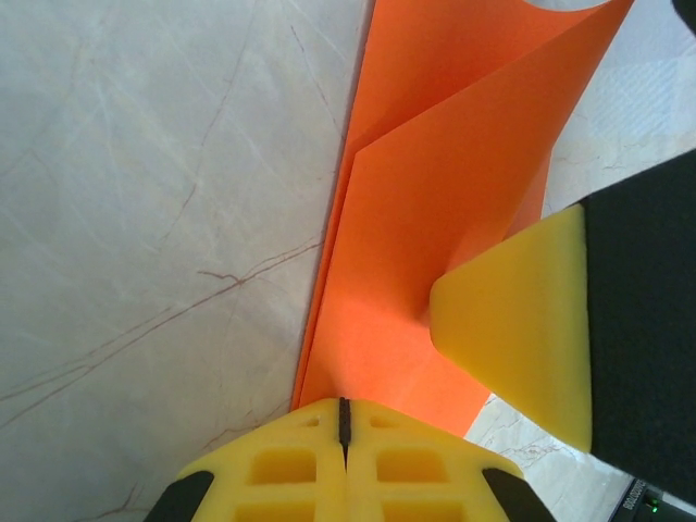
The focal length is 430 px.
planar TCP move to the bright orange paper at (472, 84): right by 31 mm, then up by 66 mm
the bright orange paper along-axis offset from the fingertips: 45 mm
